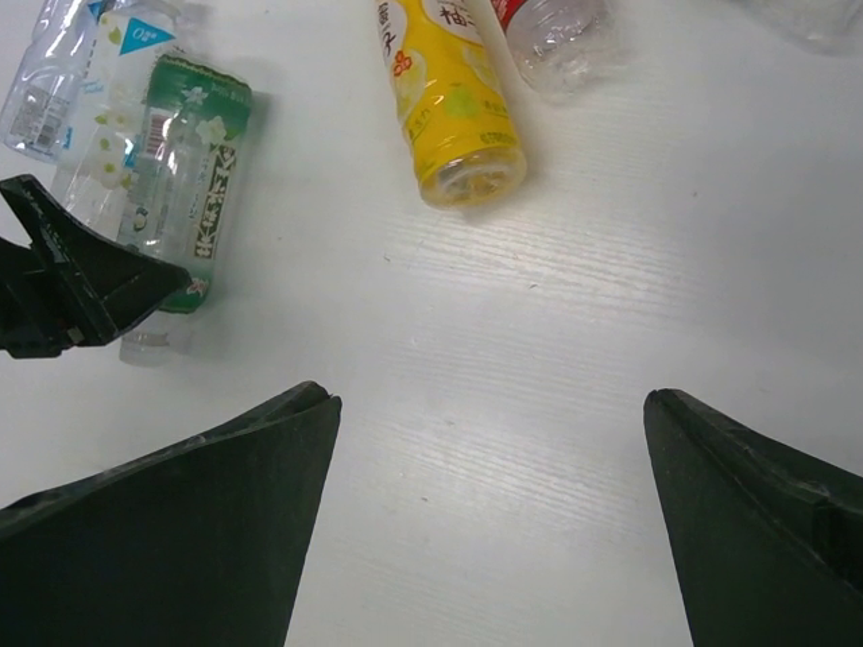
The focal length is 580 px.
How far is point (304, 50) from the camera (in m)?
0.44
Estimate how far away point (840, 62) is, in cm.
34.2
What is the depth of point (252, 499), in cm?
10.0
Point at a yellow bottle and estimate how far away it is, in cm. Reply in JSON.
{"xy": [451, 95], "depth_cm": 33.2}
